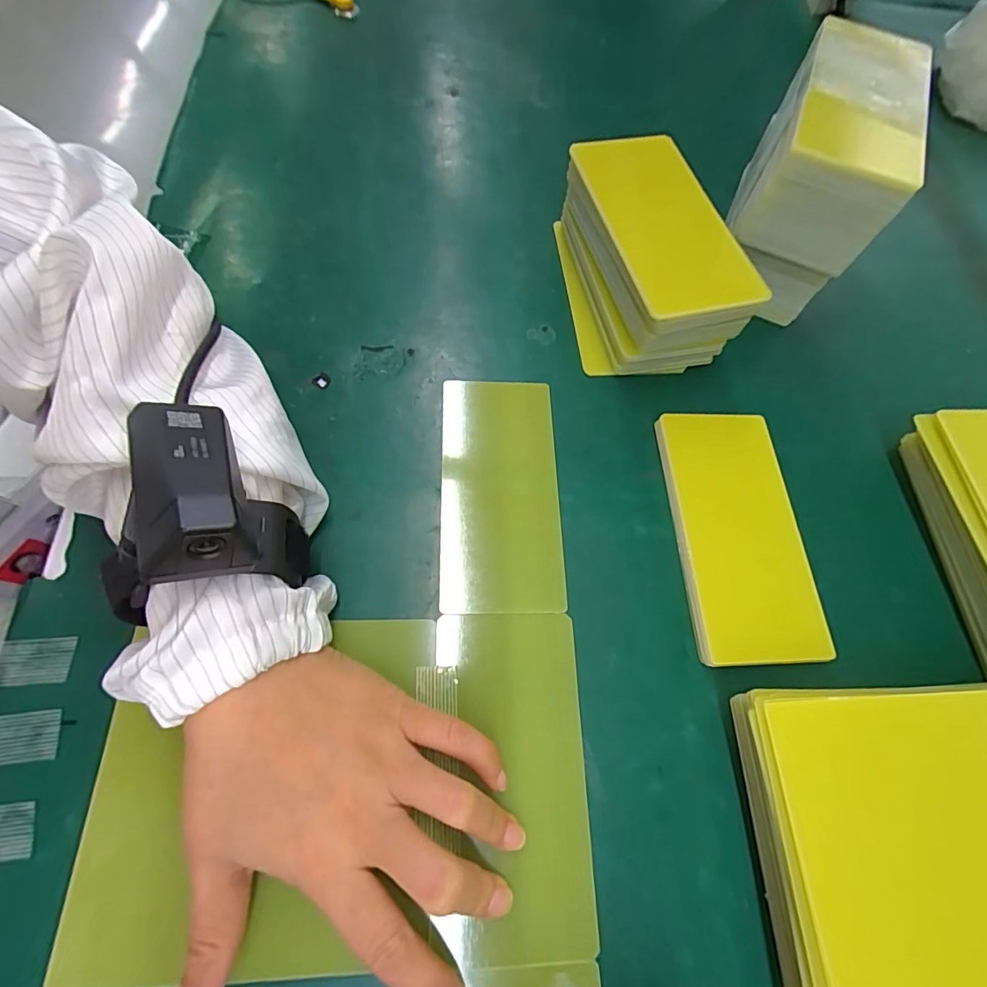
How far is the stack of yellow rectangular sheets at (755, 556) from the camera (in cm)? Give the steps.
Endpoints: (717, 413), (770, 665)
Actual size ~ 14.4 cm
Size in pixels = sqrt((770 - 717)**2 + (665 - 413)**2) = 258 px
Focal length ~ 480 px
Distance from the camera = focal length * actual size / size in pixels = 480 * 14.4 / 258 = 26.8 cm
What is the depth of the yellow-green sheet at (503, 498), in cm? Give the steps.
Endpoints: (503, 383), (502, 613)
Actual size ~ 13.1 cm
Size in pixels = sqrt((503 - 502)**2 + (613 - 383)**2) = 230 px
Distance from the camera = focal length * actual size / size in pixels = 480 * 13.1 / 230 = 27.3 cm
